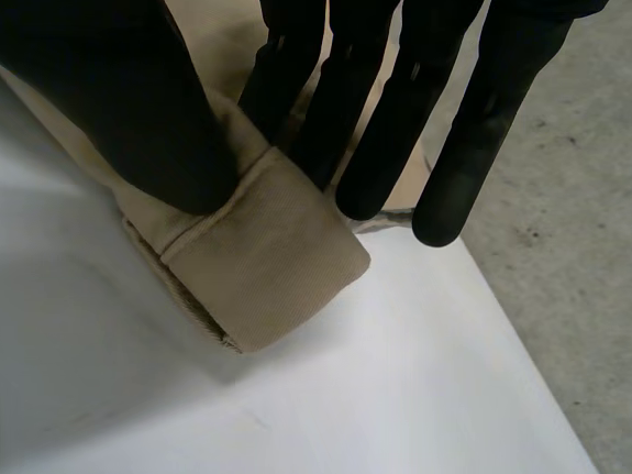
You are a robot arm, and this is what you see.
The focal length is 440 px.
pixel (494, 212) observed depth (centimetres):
55.9
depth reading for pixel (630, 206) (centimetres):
48.0
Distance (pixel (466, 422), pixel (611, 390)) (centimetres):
30.4
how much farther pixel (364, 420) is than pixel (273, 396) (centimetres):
3.5
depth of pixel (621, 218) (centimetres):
48.4
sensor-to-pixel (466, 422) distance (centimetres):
28.2
